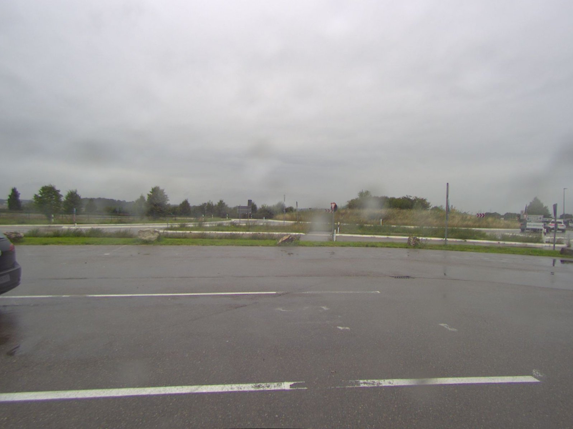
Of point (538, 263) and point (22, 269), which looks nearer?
point (22, 269)

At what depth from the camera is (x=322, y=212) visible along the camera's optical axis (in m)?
54.7

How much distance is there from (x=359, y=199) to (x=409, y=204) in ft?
31.4

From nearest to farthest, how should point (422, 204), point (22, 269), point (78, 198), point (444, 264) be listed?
point (22, 269) < point (444, 264) < point (422, 204) < point (78, 198)

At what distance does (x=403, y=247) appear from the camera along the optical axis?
49.0 ft

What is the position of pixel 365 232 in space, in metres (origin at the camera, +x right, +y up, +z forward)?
(7.63, -1.66, 34.72)

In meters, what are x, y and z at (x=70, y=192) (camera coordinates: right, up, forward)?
(-45.56, 4.43, 71.98)

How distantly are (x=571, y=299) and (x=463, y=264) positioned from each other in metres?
3.93

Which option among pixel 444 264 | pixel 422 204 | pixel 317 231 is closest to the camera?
pixel 444 264

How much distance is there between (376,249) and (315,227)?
25.7 m

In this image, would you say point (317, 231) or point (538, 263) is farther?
point (317, 231)

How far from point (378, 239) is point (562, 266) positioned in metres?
7.26

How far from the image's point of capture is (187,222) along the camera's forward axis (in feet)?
142

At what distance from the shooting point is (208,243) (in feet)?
46.6

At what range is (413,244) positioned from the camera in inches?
621

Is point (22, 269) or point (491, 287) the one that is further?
point (491, 287)

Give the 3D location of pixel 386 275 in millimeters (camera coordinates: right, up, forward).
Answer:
(2395, -1406, 8657)

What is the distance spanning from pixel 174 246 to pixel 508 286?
10247 millimetres

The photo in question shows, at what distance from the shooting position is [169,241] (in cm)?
1452

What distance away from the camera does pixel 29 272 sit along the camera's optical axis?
499 cm

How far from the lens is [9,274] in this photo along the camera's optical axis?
4.46 meters

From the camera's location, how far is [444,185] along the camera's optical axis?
16.5 metres

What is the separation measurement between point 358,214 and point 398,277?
152 feet
